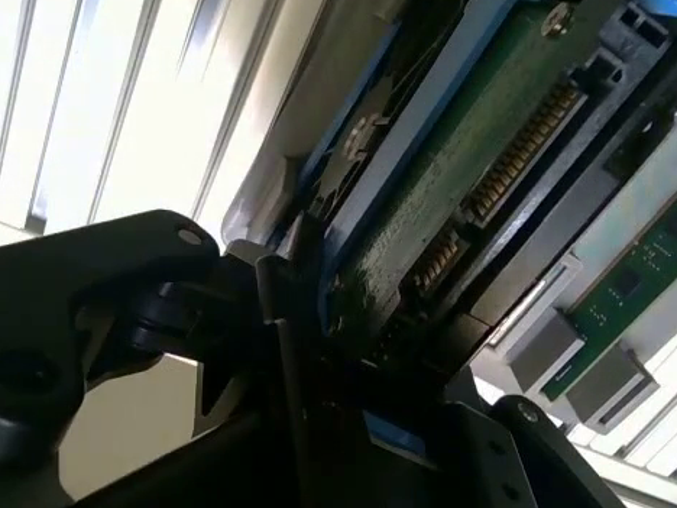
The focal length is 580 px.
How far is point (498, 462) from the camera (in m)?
0.093
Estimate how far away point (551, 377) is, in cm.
24.8
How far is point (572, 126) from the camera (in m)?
0.089
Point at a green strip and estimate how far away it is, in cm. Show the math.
Position in the image: (660, 255)
Edge pixels: (635, 240), (675, 280)
Size in pixels = sqrt((675 - 635)**2 + (280 - 240)**2) = 57 px
True size ~ 2.2 cm
Distance from the camera = focal length * true size / size in pixels = 580 * 2.2 / 57 = 22.4 cm
